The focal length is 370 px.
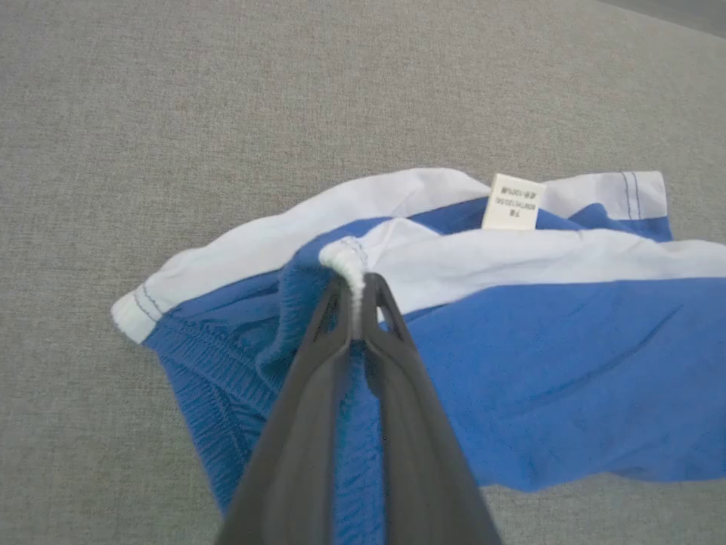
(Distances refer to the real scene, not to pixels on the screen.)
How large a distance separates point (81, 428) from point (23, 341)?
0.148 feet

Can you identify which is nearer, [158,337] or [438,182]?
[158,337]

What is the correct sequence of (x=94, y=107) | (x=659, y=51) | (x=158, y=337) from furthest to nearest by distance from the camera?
(x=659, y=51), (x=94, y=107), (x=158, y=337)

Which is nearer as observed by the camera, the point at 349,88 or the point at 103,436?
the point at 103,436

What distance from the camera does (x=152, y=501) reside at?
0.466 ft

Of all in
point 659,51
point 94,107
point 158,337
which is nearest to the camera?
point 158,337

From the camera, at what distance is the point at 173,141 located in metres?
0.177

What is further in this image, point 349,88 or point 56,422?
point 349,88

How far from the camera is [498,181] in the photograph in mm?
154

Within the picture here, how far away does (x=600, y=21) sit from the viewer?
0.941ft

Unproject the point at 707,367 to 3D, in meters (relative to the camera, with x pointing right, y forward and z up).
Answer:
(0.149, 0.162, -0.041)

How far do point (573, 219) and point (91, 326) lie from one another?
0.776 ft

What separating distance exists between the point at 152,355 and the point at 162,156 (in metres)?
0.096

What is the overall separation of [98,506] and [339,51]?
0.254 metres

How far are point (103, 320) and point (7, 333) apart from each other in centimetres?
4.0

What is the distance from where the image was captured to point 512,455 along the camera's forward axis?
14.7 centimetres

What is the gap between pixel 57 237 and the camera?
0.156 m

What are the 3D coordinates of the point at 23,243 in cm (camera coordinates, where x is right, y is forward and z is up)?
(-15.3, 15.3, 1.3)

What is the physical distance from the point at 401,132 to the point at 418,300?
111 mm

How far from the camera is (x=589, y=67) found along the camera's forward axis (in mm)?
260

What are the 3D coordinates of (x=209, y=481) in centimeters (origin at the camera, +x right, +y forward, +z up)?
(-5.8, 13.7, -7.9)

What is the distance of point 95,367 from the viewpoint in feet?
0.484

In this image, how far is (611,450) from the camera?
0.498 feet
